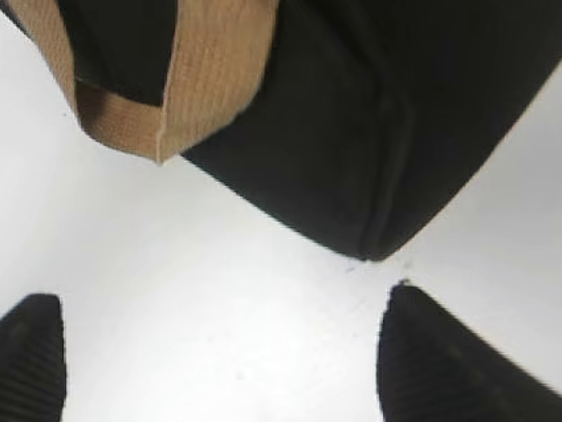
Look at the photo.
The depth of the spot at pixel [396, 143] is 0.284 m.
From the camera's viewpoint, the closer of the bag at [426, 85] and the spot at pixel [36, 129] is the bag at [426, 85].
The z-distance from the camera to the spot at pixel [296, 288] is 0.305 m.
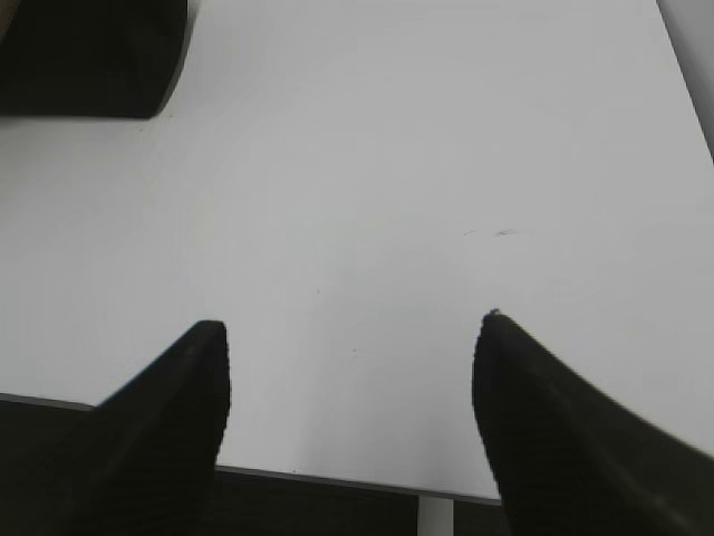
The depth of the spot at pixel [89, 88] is 0.361 m.
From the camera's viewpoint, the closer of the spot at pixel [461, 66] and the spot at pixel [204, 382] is the spot at pixel [204, 382].
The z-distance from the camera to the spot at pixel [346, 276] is 0.299 m.
